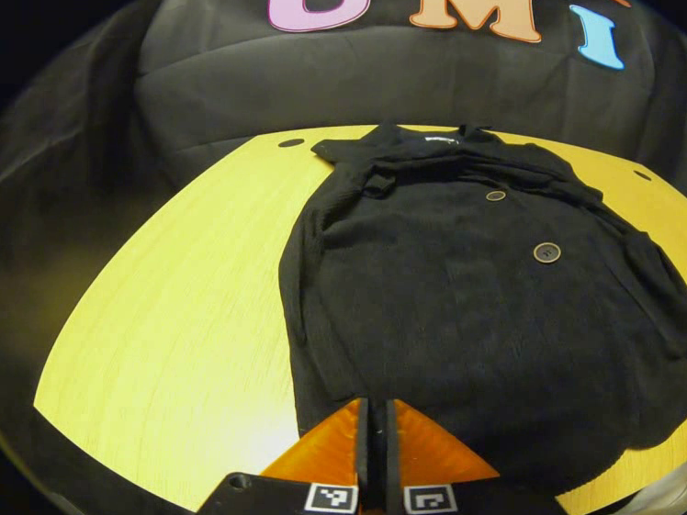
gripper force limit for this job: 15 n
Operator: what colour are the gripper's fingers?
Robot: they're mostly orange.
Operator: Give me the range from the camera to the black buttoned garment near (473, 319).
Robot: 15.2 cm
Operator: Compare the depth of the surface at (562, 308) and the surface at (264, 452); which is closer to the camera?
Robot: the surface at (264, 452)
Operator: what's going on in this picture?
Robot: a dark garment with a couple of buttons is laid out on a wooden tabletop in front of a gripper, with black fabric and some colourful letters behind it.
Operator: Checking: how far is the surface at (371, 292) from my camera right now?
Robot: 17.9 cm
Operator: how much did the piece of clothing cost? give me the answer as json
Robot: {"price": null, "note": "can't tell from the photo"}
Operator: Find the distance between the surface at (515, 358) and the camera.
Robot: 12.4 cm
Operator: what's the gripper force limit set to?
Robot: it's set to 15 n.
